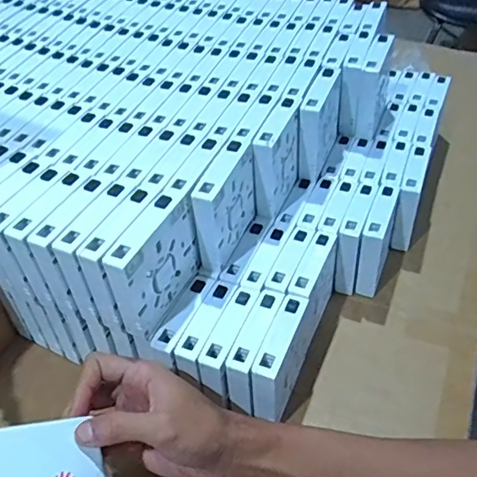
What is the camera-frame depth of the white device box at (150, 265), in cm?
42.4
